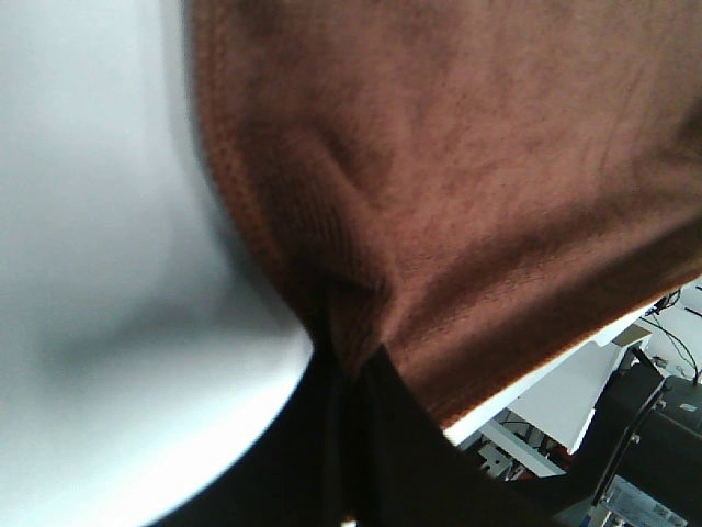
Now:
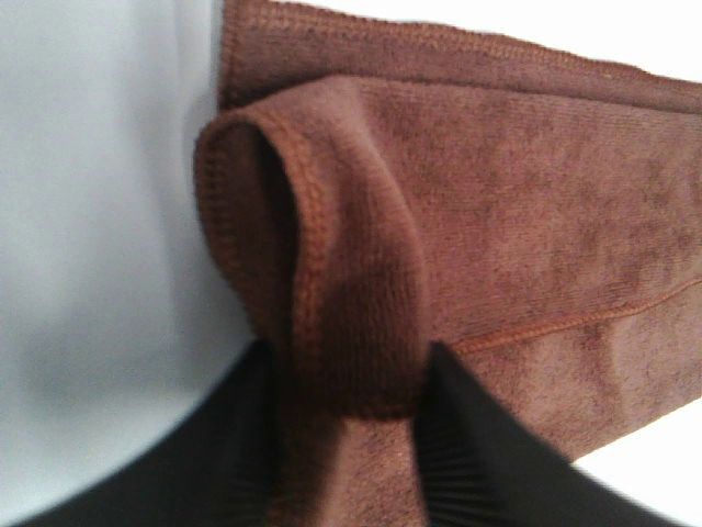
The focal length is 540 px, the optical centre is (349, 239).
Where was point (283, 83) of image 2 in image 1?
out of view
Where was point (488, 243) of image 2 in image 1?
out of view
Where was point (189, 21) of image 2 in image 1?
out of view
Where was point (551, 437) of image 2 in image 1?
on the gripper
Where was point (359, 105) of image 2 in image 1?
out of view
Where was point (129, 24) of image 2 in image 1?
out of view
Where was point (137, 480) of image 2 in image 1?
on the gripper
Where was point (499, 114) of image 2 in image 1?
out of view
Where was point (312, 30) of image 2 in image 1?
out of view
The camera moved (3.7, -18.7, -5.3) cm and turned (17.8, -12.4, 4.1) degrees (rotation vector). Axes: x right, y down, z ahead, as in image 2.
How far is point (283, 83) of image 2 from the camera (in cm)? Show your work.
In image 1: out of view, so can't triangulate
Estimated depth ~ 11.8 cm
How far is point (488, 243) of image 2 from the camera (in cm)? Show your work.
In image 1: out of view, so can't triangulate
Estimated depth ~ 15.3 cm
